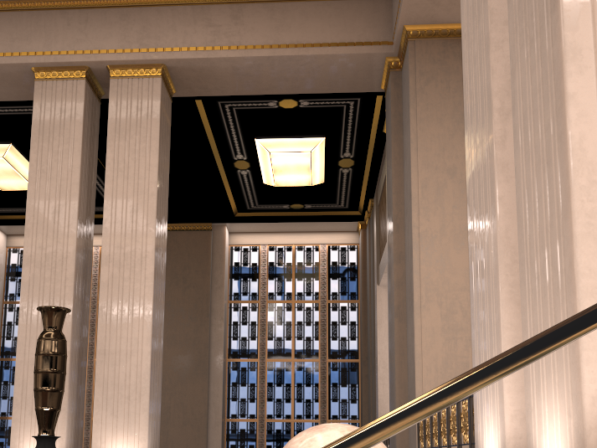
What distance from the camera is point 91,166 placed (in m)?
10.3

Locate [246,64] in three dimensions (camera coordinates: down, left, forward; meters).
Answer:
(-2.08, 0.70, 10.20)

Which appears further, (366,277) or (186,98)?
(366,277)

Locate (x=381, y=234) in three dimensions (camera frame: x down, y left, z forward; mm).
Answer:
(216, -1537, 13945)

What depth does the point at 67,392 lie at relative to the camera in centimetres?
886

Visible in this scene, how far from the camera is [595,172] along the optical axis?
269 cm

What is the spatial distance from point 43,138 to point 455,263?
559 centimetres

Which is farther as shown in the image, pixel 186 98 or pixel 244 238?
pixel 244 238

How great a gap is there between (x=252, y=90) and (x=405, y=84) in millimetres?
2358

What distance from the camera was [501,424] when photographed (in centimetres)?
351

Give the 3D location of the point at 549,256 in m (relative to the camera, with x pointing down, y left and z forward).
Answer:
(0.13, -0.96, 2.88)

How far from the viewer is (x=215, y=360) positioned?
15675 millimetres

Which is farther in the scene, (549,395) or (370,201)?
(370,201)

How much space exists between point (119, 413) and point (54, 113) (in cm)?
412

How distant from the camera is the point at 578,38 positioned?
2.85m

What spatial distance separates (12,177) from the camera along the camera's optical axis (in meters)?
13.8

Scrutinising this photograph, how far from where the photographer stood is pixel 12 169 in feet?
44.0

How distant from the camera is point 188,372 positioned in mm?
15537

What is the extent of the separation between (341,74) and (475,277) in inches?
262

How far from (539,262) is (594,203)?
42cm

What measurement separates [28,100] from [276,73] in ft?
12.2

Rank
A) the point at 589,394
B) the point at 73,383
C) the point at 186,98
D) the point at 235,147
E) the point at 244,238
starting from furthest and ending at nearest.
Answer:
the point at 244,238, the point at 235,147, the point at 186,98, the point at 73,383, the point at 589,394

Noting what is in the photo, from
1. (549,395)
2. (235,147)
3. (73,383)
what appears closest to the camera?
(549,395)
